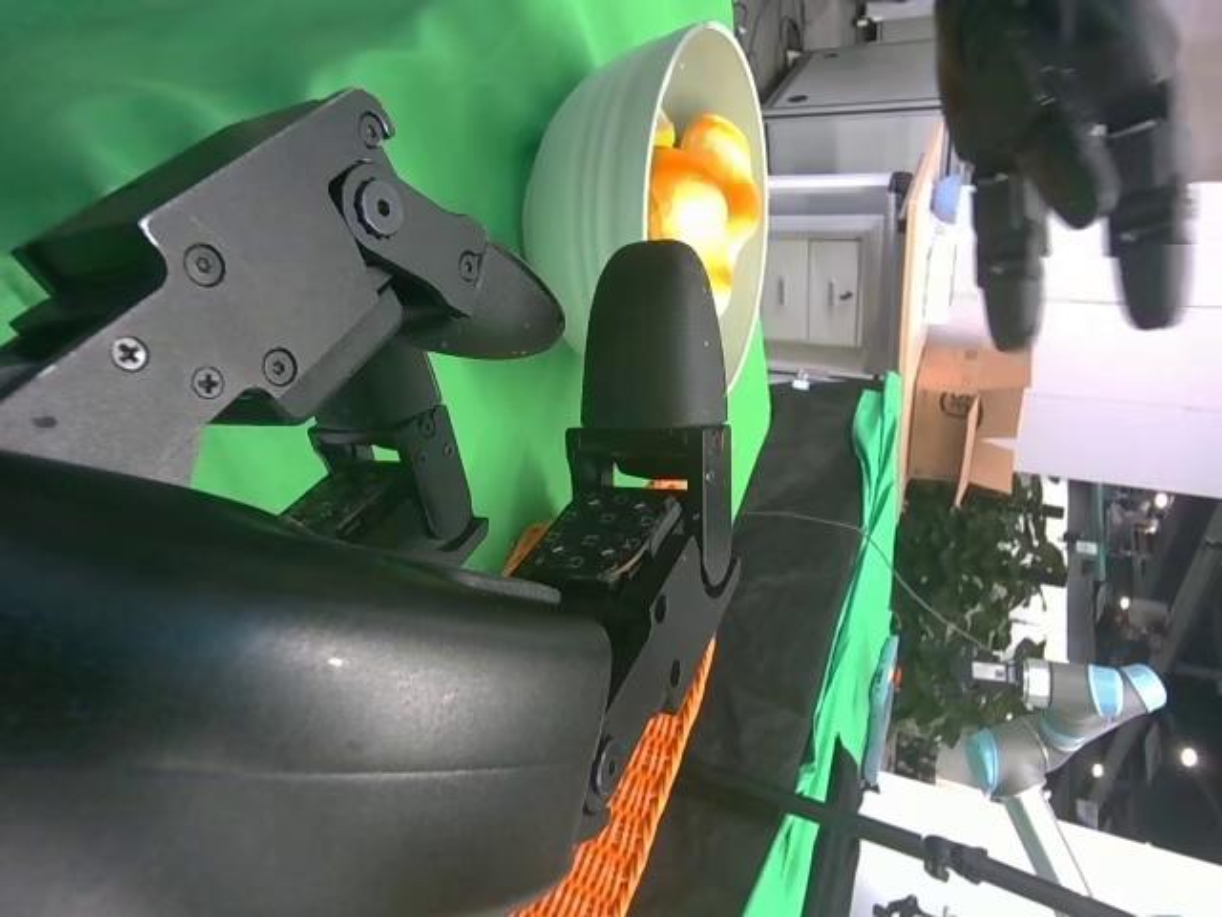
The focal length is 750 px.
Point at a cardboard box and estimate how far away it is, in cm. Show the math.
Pixel: (969, 386)
Endpoints: (954, 481), (979, 346)
Size in the image = √((979 − 954)² + (481 − 346)²) = 137 px
Real size ≈ 42.0 cm
Depth = focal length × real size / size in the image = 750 × 42.0 / 137 = 229.9 cm
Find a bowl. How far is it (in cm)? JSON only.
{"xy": [587, 195], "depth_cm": 34.0}
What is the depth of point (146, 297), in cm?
8.8
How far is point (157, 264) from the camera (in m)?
0.089
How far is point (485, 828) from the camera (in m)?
0.092
